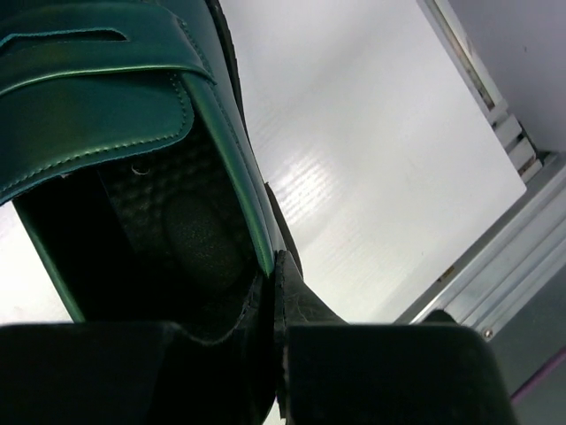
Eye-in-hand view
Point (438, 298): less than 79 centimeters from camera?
Yes
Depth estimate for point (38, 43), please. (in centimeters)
9.7 centimeters
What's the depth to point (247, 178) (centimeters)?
11.2 centimeters
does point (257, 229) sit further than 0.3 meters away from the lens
No
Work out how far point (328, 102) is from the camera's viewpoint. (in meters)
0.270 meters
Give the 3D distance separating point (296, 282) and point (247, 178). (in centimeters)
3.6 centimeters
